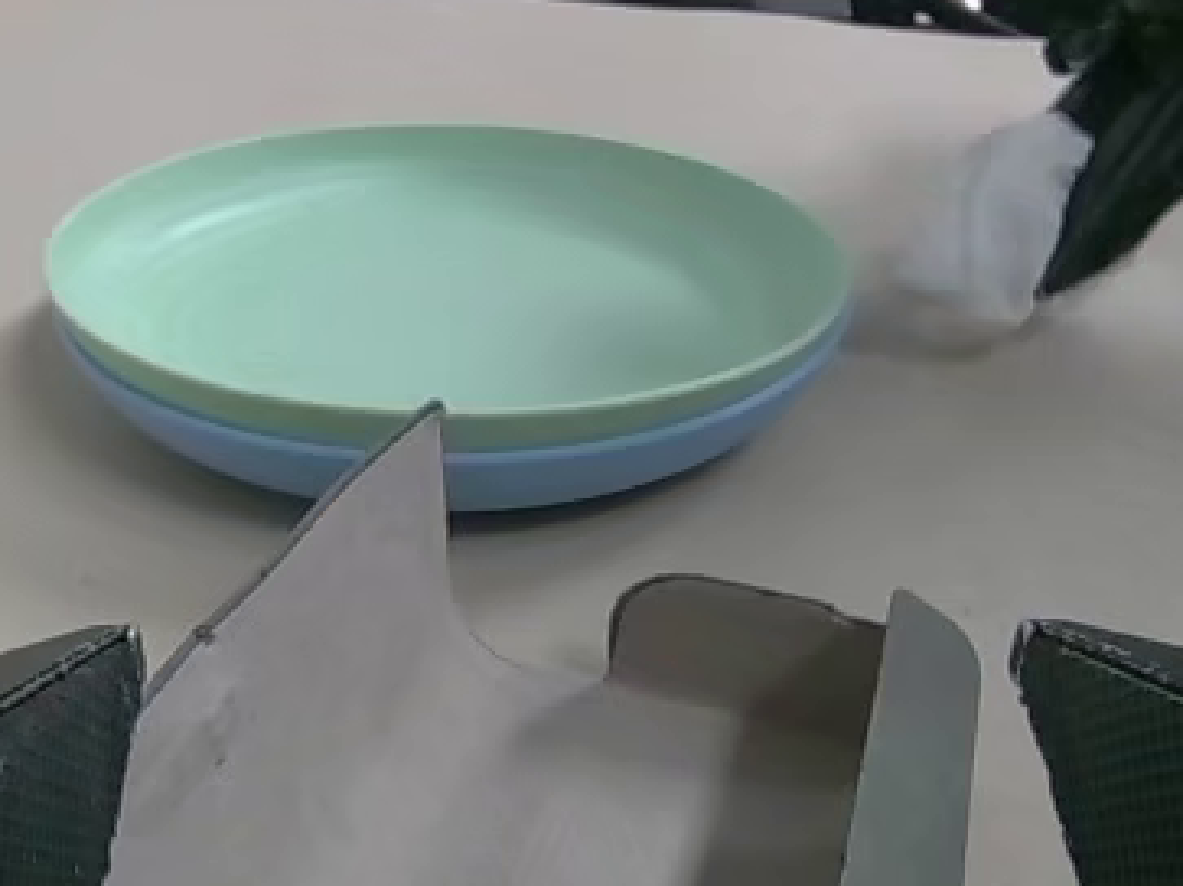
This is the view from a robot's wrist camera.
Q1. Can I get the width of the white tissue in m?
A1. 0.031m

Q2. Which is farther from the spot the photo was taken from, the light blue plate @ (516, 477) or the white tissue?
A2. the white tissue

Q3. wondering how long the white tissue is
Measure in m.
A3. 0.052m

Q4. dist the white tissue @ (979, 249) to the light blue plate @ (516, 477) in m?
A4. 0.148m

